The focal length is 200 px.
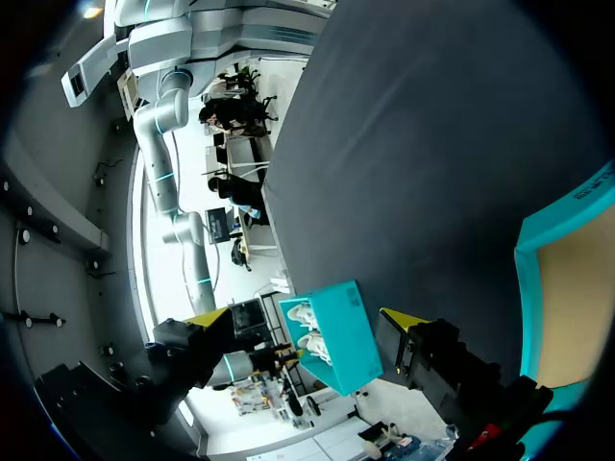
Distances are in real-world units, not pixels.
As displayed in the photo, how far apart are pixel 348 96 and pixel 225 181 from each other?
2041mm

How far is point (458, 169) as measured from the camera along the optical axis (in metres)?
0.222

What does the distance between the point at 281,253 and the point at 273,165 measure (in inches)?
18.45

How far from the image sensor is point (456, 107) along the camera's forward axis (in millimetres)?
187

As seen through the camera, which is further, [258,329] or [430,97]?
[258,329]

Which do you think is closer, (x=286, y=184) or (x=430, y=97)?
(x=430, y=97)

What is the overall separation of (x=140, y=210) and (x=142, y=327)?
6.366 ft

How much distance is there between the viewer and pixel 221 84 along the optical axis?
9.851 feet

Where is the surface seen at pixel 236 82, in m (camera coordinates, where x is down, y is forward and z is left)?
(-3.295, 3.254, 1.474)

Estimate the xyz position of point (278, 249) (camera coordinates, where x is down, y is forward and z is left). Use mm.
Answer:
(77, 1139, 154)

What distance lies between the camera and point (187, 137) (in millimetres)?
3532

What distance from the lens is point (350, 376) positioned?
0.423m

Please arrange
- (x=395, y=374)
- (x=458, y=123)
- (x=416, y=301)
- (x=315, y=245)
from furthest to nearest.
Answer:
(x=315, y=245), (x=395, y=374), (x=416, y=301), (x=458, y=123)

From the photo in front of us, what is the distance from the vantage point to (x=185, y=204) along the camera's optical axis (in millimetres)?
3152

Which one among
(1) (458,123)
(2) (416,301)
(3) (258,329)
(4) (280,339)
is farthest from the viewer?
(4) (280,339)

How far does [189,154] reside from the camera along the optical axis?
3.448 metres

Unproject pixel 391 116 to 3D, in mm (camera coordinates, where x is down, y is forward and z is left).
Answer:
(-220, 304, -159)

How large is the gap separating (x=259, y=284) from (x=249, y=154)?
2666mm

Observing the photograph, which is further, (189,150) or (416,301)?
(189,150)

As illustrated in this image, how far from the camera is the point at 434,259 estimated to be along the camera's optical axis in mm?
294

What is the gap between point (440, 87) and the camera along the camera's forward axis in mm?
196

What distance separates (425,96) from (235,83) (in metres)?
4.601

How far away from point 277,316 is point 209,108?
3.458 metres
